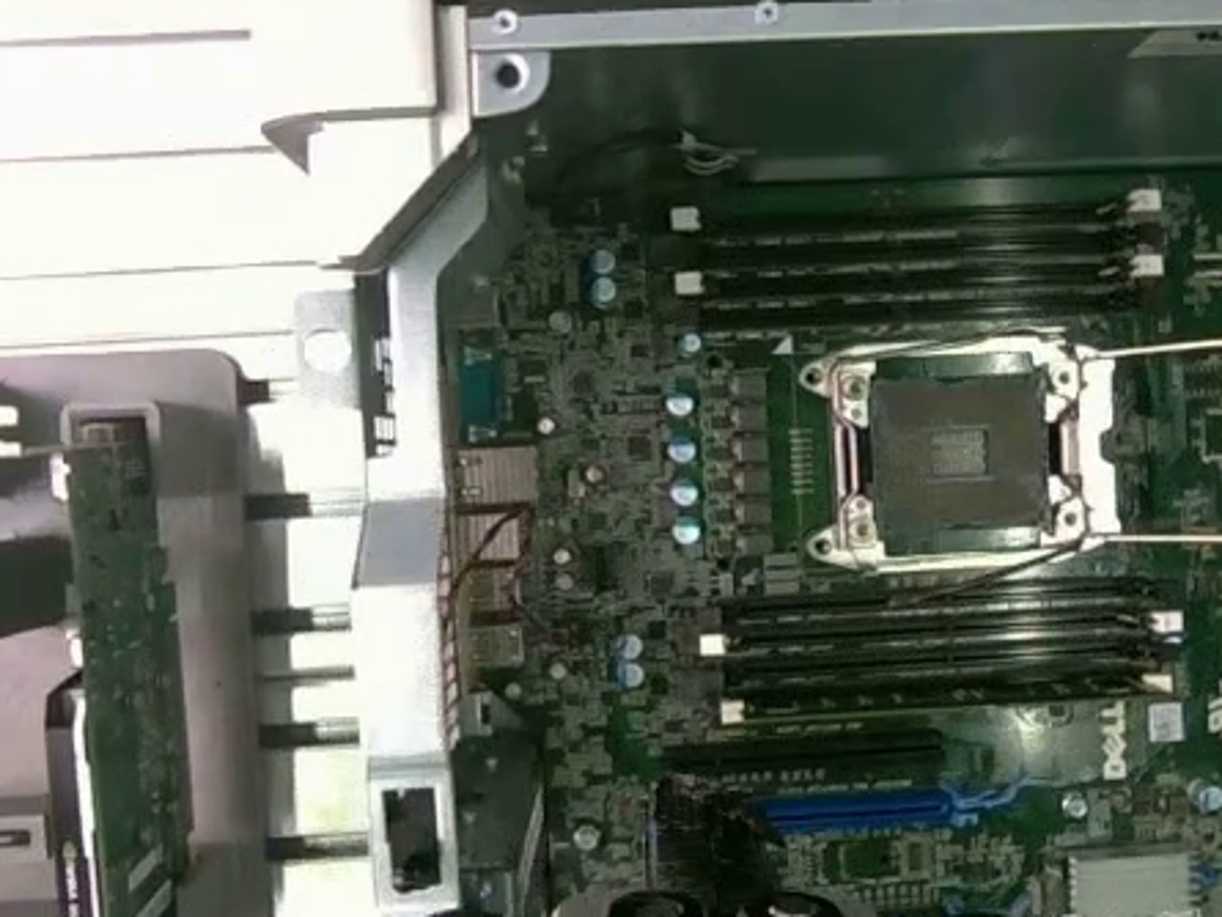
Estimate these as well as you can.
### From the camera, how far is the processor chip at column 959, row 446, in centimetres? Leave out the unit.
35.6

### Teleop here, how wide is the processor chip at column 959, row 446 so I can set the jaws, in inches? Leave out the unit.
2.3

